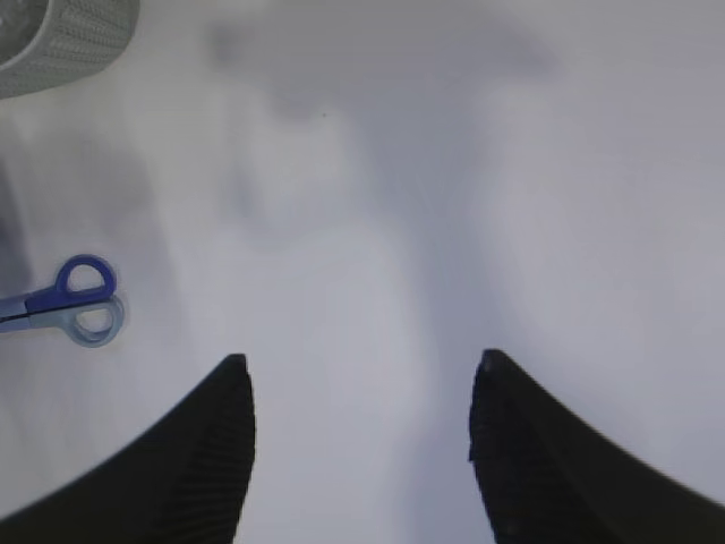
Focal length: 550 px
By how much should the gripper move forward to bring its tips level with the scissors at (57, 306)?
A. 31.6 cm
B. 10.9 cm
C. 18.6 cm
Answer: C. 18.6 cm
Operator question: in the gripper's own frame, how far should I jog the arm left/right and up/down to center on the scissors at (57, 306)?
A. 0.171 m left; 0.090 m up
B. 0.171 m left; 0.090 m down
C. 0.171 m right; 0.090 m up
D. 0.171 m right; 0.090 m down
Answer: B. 0.171 m left; 0.090 m down
